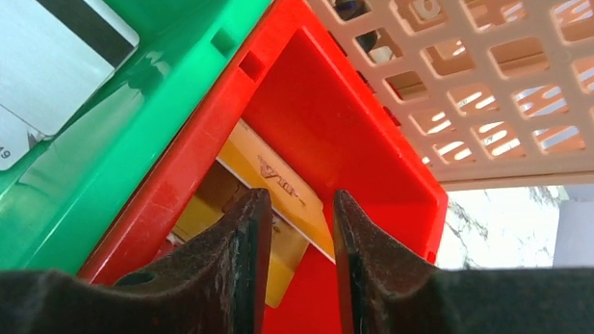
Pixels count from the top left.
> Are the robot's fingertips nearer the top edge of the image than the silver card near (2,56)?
No.
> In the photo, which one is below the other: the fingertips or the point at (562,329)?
In the photo, the point at (562,329) is below the fingertips.
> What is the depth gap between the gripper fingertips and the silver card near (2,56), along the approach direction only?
About 1.2 in.
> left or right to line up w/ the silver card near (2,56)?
Left, no doubt.
